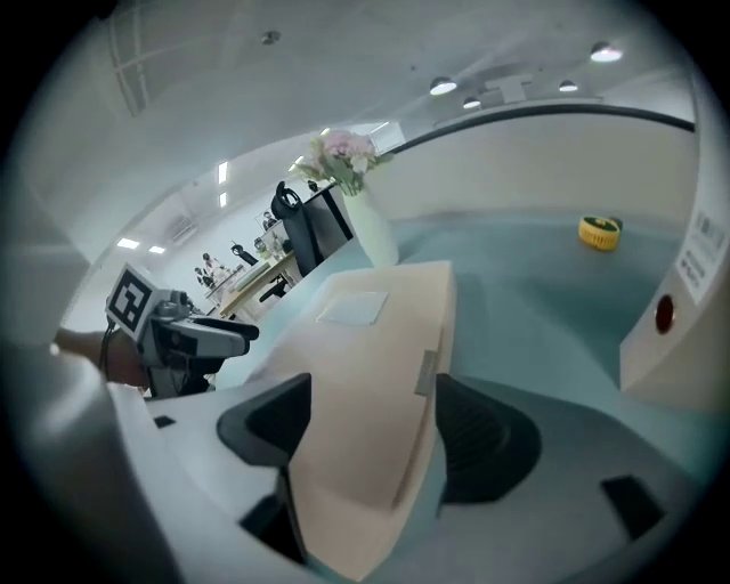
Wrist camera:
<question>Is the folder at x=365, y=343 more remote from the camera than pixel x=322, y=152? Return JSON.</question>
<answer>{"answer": false}</answer>
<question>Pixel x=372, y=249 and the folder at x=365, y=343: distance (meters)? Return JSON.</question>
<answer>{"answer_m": 0.236}</answer>
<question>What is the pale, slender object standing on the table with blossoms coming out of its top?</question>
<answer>A vase</answer>
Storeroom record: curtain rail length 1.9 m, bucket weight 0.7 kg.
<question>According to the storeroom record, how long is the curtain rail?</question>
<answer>1.9 m</answer>
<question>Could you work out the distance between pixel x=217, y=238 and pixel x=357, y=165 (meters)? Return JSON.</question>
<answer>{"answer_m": 6.918}</answer>
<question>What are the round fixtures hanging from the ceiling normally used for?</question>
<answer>Lighting the room</answer>
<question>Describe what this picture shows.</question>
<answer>A fisheye view past a gripper's dark fingers shows a blue-green table with a beige folder-like case, a vase of pink flowers, a round yellow object and a white binder, with another hand-held gripper at the left and an office behind.</answer>
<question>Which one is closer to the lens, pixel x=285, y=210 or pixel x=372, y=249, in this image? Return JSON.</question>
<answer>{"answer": "pixel x=372, y=249"}</answer>
